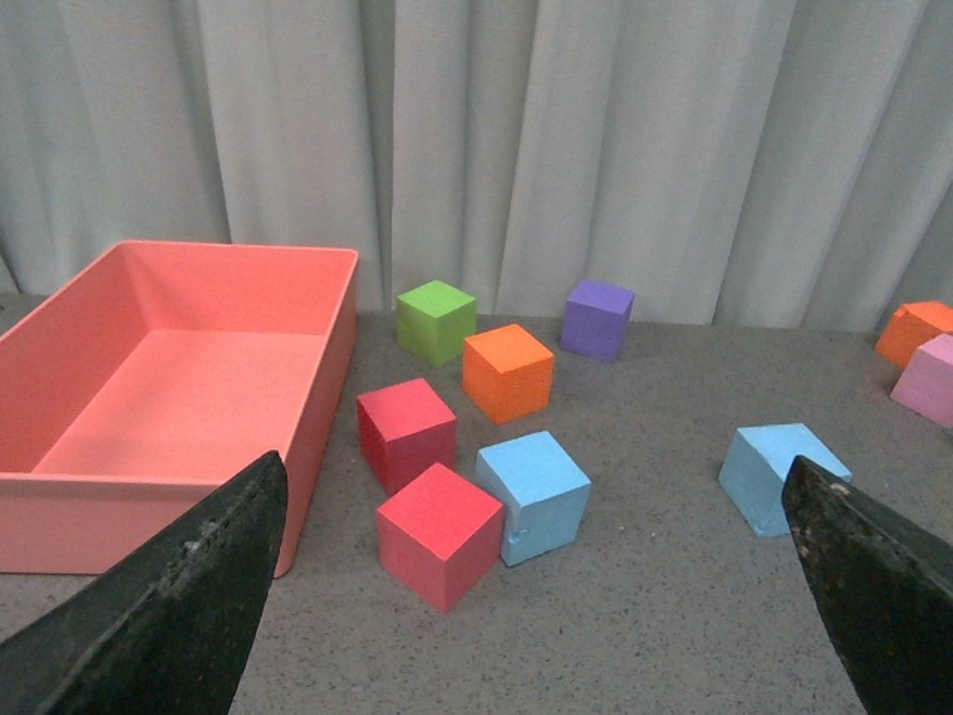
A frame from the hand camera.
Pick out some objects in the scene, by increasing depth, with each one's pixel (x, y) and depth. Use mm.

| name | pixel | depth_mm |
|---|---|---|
| red cube | [440, 535] | 362 |
| light blue cube | [542, 492] | 394 |
| red cube | [405, 428] | 444 |
| light blue cube | [757, 466] | 448 |
| orange cube | [508, 373] | 519 |
| pink plastic bin | [160, 371] | 583 |
| green cube | [435, 318] | 586 |
| pink cube | [925, 386] | 588 |
| purple cube | [597, 315] | 617 |
| gray curtain | [770, 163] | 641 |
| orange cube | [912, 325] | 650 |

